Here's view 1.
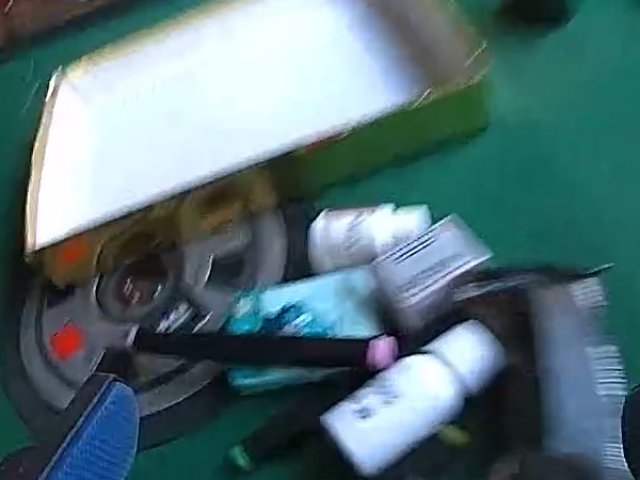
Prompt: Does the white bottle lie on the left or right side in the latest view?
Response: Right

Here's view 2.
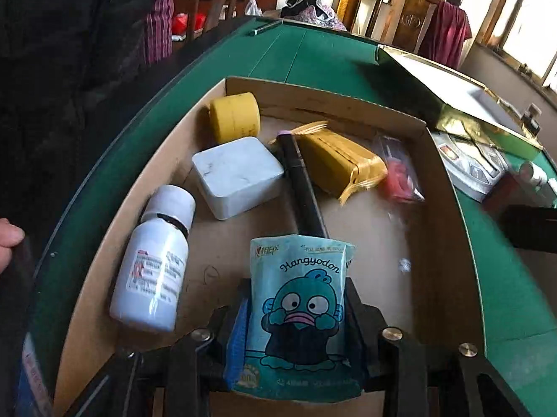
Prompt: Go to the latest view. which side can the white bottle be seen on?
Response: Left

